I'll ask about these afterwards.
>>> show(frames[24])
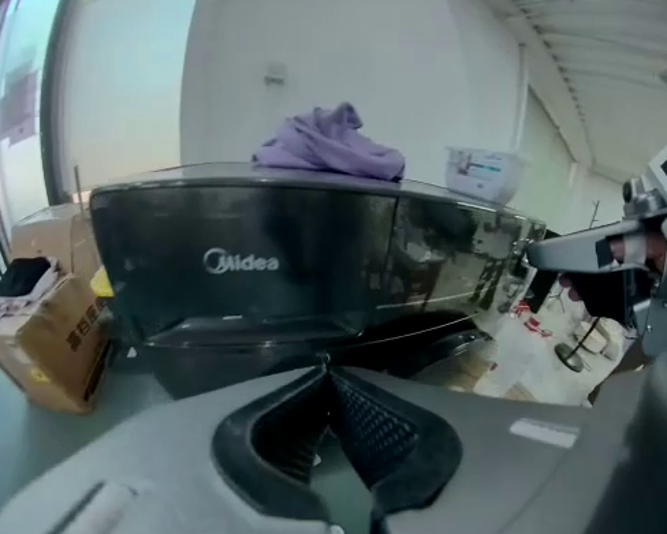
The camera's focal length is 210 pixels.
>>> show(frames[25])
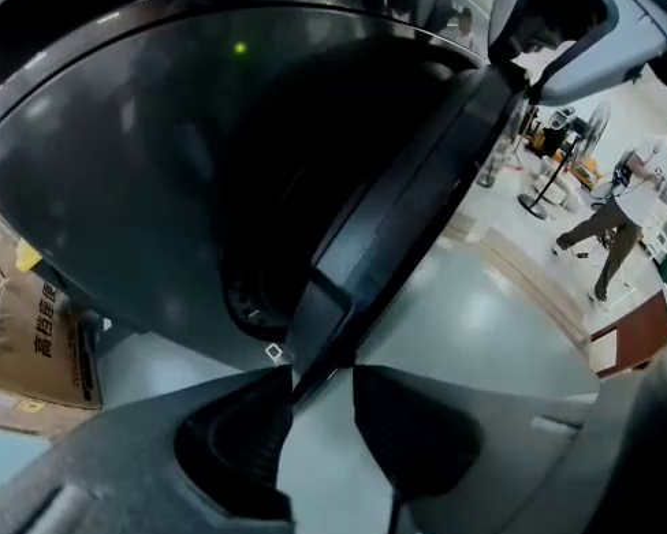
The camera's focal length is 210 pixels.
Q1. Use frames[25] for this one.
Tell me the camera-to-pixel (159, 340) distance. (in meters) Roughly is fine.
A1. I'd estimate 0.62 metres.

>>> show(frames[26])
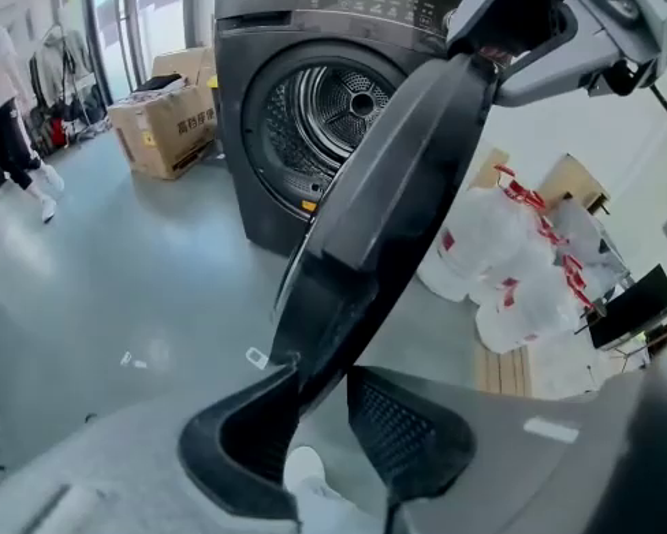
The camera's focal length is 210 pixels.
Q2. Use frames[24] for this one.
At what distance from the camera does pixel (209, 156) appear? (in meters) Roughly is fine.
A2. The depth is 0.70 metres.

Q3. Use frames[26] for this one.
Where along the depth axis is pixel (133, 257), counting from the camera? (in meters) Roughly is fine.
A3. It's roughly 0.68 metres from the lens.

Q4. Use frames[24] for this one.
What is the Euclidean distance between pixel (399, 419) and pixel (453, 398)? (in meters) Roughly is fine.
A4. Straight line: 0.02 metres.

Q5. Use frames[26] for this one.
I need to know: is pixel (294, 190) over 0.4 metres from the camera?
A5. Yes

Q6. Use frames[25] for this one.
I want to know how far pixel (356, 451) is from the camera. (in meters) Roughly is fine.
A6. About 0.48 metres from the camera.

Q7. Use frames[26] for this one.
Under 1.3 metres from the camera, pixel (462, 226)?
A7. Yes

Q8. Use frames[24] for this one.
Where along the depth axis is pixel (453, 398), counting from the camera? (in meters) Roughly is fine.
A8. I'd estimate 0.07 metres.

